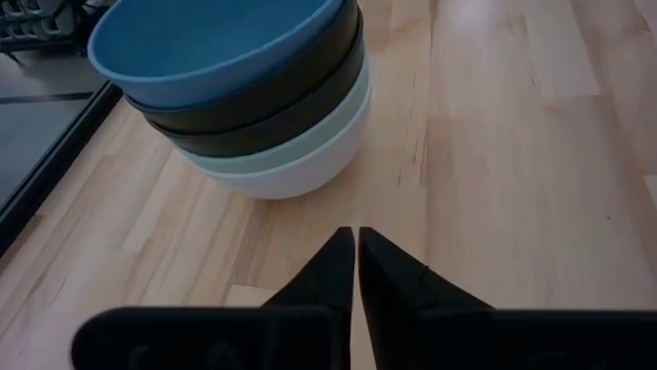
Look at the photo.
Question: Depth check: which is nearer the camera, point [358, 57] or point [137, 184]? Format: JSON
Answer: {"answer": "point [358, 57]"}

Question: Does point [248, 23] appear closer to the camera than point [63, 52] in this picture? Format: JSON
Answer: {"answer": true}

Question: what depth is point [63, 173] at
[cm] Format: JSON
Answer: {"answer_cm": 36.1}

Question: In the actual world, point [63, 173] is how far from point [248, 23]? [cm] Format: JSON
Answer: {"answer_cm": 28.4}

